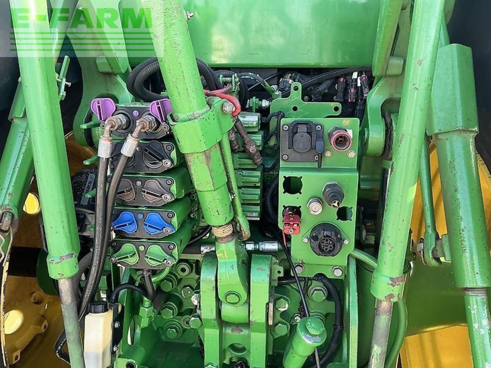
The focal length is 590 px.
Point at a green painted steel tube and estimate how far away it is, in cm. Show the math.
Pixel: (428, 207)
Edge pixels: (424, 143), (431, 265)
Size in pixels = √((431 − 424)² + (265 − 143)²) = 122 px
Real size ≈ 27.5 cm
Distance = focal length × real size ÷ size in pixels = 590 × 27.5 ÷ 122 = 133.0 cm
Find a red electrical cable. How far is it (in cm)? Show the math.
Pixel: (226, 97)
Edge pixels: (205, 89), (241, 109)
Size in pixels = √((241 − 205)² + (109 − 89)²) = 41 px
Real size ≈ 8.8 cm
Distance = focal length × real size ÷ size in pixels = 590 × 8.8 ÷ 41 = 126.6 cm
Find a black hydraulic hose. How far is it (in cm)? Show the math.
Pixel: (97, 238)
Edge pixels: (81, 316), (106, 159)
Size in pixels = √((106 − 81)² + (316 − 159)²) = 159 px
Real size ≈ 33.9 cm
Distance = focal length × real size ÷ size in pixels = 590 × 33.9 ÷ 159 = 125.8 cm
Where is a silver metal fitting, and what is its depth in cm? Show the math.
Pixel: (262, 246)
Edge pixels: (245, 246), (279, 246)
Size in pixels = 279 − 245 = 34 px
Real size ≈ 8.5 cm
Distance = focal length × real size ÷ size in pixels = 590 × 8.5 ÷ 34 = 147.5 cm
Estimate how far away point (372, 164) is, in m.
1.548
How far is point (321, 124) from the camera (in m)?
1.363
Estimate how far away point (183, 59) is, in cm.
112.2
